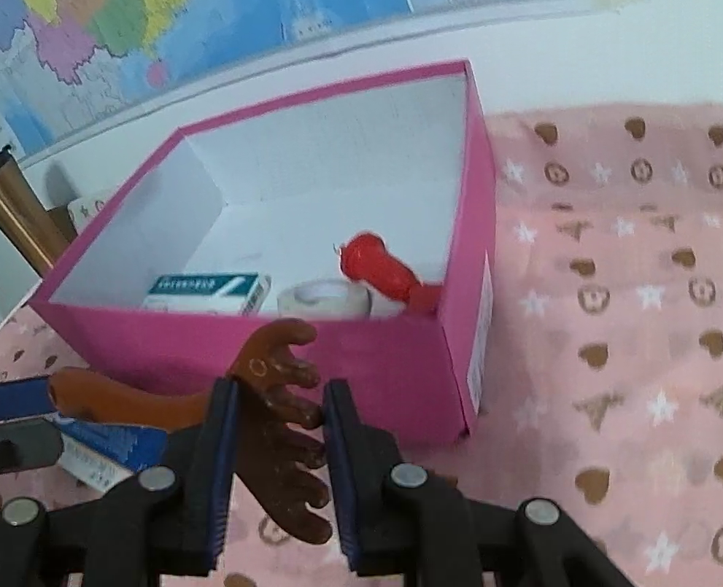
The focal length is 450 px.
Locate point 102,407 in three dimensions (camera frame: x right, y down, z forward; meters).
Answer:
(-0.100, 0.046, 0.152)

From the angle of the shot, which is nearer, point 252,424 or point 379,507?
point 379,507

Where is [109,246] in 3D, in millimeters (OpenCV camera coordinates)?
(-210, -39, 332)

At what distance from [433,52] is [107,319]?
1.034ft

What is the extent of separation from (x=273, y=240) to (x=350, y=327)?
25.3 centimetres

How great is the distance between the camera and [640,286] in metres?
0.247

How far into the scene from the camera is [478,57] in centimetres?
32.1

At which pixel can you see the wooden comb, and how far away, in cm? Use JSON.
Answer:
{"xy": [273, 406], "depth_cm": 11.7}

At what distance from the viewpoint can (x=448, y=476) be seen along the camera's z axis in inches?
8.30

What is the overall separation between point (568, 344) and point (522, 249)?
89 mm

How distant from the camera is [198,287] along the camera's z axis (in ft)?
1.155

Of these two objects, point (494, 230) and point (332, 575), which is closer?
point (332, 575)

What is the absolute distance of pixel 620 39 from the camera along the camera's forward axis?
0.269 metres

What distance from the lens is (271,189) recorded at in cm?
44.2

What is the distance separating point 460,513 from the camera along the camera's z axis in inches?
2.79

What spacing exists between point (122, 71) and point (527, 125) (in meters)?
0.421

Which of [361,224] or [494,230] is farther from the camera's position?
[361,224]

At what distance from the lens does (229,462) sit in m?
0.087
